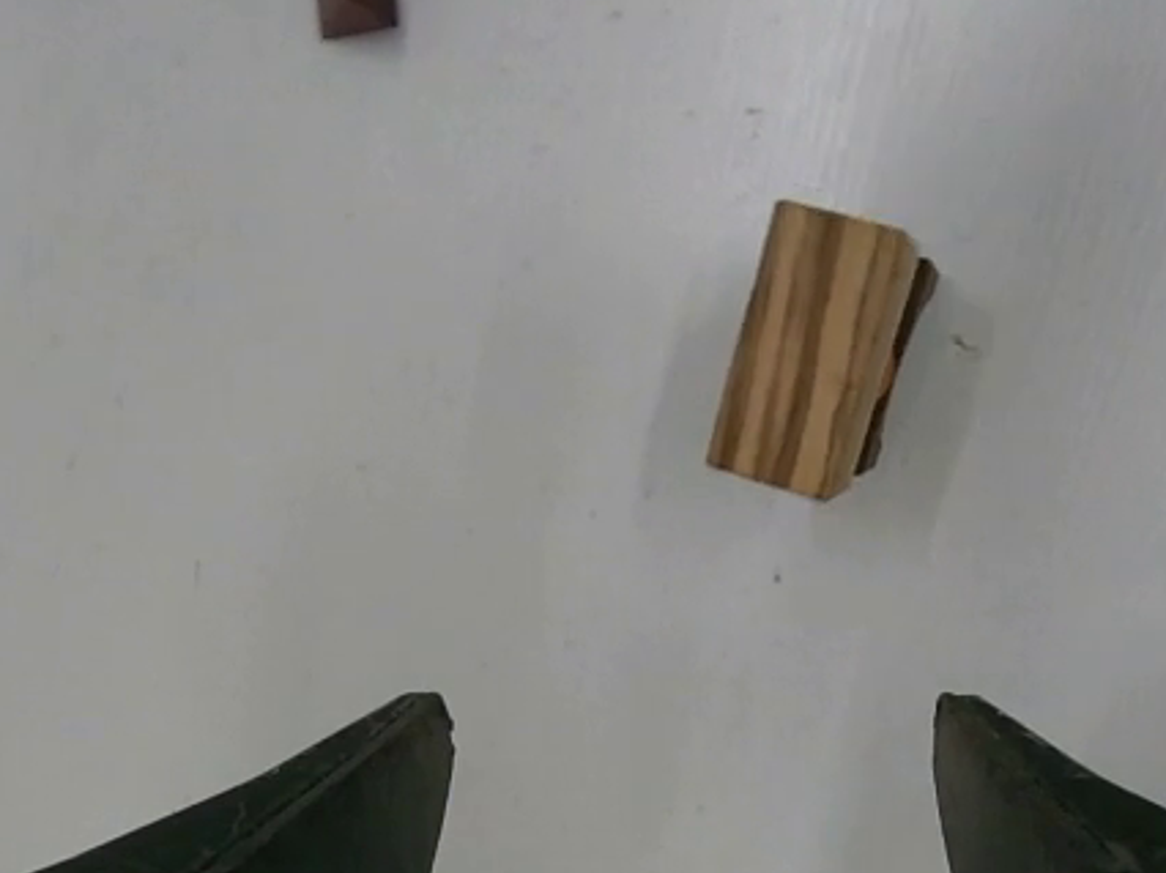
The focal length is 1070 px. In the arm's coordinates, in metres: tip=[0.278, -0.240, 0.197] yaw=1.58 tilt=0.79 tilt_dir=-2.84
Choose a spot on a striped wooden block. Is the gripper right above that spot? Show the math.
Striped wooden block: at (841, 285)
Spot straight below the gripper: (874, 573)
Offset right in the image ≈ 0.006 m, ignoring height (the point only appears left of the landing spot because of the viewpoint)
Offset up in the image ≈ 0.072 m
Image right, in the arm's axes = (cos(yaw), sin(yaw)) = (cos(1.58), sin(1.58)) = (-0.009, 1.000)
Image up, in the arm's axes = (-sin(yaw), cos(yaw)) = (-1.000, -0.009)
Move = offset right × image right + offset up × image up = 0.006 × (-0.009, 1.000) + 0.072 × (-1.000, -0.009) = (-0.072, 0.005) m
New position = tip + move = (0.278, -0.240) + (-0.072, 0.005) = (0.206, -0.235) m
Distance to move = √((-0.072)² + 0.005²) = 0.072 m
Lined up (within 0.02 m)? 0.072 ≥ 0.02, so no
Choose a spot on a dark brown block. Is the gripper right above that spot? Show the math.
Dark brown block: at (368, 12)
Spot straight below the gripper: (874, 573)
Offset right in the image ≈ -0.153 m
Offset up in the image ≈ 0.171 m
Image right, in the arm's axes = (cos(yaw), sin(yaw)) = (cos(1.58), sin(1.58)) = (-0.009, 1.000)
Image up, in the arm's axes = (-sin(yaw), cos(yaw)) = (-1.000, -0.009)
Move = offset right × image right + offset up × image up = -0.153 × (-0.009, 1.000) + 0.171 × (-1.000, -0.009) = (-0.170, -0.155) m
New position = tip + move = (0.278, -0.240) + (-0.170, -0.155) = (0.108, -0.395) m
Distance to move = √((-0.170)² + (-0.155)²) = 0.230 m
Lined up (within 0.02 m)? 0.230 ≥ 0.02, so no
